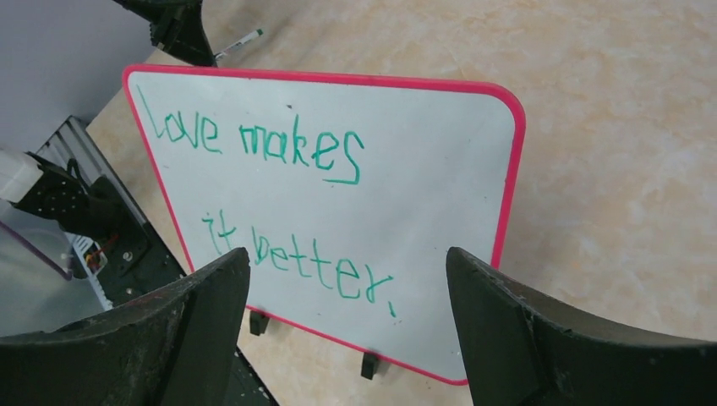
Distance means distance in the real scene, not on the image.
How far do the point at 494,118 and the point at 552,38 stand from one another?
0.326 meters

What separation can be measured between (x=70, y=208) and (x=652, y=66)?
2.465 feet

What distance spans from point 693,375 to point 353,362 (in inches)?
15.71

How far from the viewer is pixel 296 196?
31.4 cm

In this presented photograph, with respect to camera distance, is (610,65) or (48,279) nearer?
(610,65)

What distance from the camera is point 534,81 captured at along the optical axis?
43.9 centimetres

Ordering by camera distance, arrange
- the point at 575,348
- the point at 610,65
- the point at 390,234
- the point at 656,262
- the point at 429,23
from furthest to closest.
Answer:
the point at 429,23, the point at 610,65, the point at 656,262, the point at 390,234, the point at 575,348

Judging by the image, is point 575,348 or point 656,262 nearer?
point 575,348

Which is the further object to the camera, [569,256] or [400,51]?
[400,51]

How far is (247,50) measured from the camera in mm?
626

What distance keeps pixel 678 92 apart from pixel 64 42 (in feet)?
3.081

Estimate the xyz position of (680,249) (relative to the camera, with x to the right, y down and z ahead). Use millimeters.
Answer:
(303, 41, 341)

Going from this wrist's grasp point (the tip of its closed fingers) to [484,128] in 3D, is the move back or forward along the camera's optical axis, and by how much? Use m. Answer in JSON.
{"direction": "forward", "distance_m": 0.068}

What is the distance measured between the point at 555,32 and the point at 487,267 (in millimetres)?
455

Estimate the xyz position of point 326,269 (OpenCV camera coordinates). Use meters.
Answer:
(-0.030, 0.060, 0.344)

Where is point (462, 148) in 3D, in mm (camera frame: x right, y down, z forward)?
(65, -36, 229)

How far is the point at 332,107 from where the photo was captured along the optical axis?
255mm

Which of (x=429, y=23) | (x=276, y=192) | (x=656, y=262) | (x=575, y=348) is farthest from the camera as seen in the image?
(x=429, y=23)

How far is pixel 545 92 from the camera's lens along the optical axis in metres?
0.430

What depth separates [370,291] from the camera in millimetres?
332

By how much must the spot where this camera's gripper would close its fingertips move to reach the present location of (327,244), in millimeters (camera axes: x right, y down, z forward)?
(-24, 14, 177)

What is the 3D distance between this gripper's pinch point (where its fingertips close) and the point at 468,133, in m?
0.121

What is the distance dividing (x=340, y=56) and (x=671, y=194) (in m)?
0.445

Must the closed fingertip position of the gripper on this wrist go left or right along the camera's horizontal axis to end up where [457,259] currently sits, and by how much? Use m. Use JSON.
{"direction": "right", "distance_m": 0.039}

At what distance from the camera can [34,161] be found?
1.531 ft

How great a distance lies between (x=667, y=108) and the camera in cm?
38.1

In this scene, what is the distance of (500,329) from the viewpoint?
92mm
